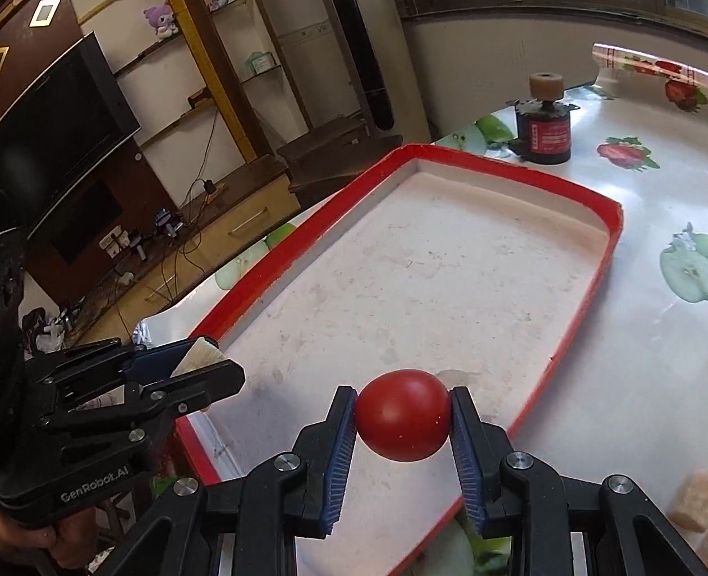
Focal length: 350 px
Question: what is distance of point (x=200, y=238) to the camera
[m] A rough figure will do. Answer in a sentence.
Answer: Point (x=200, y=238) appears at a camera distance of 1.60m.

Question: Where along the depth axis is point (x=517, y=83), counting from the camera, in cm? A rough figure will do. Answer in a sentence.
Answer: The range from the camera to point (x=517, y=83) is 130cm.

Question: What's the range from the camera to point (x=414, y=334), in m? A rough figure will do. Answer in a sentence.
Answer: In camera coordinates, point (x=414, y=334) has a depth of 0.21m.

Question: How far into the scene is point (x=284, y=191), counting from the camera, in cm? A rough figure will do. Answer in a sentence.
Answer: The distance between the lens and point (x=284, y=191) is 173cm.

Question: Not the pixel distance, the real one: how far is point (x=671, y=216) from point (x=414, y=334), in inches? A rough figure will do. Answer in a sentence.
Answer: The distance from point (x=671, y=216) to point (x=414, y=334) is 10in.

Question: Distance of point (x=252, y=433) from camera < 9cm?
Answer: no

